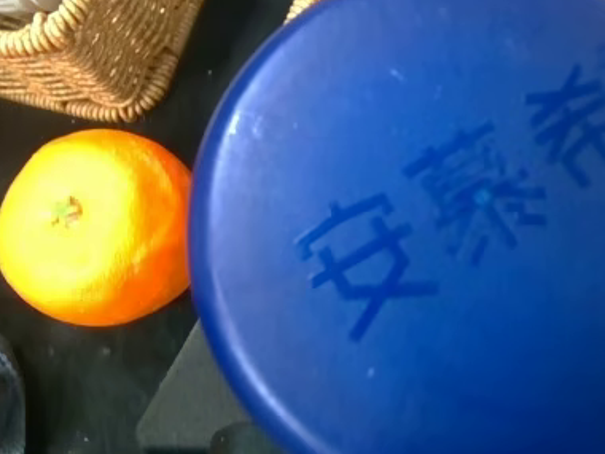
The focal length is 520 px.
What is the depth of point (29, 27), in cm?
18.2
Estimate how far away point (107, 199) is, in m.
0.179
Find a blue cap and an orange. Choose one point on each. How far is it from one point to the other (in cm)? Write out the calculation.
Blue cap: pixel (398, 352), depth ≈ 5.3 cm
Orange: pixel (89, 230), depth ≈ 17.7 cm
Offset across the image ≈ 10.2 cm
Depth offset = 17.7 − 5.3 = 12.4 cm
Total distance = √(offset across the image² + depth offset²) = √(10.2² + 12.4²) = 16.1 cm
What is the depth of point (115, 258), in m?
0.177
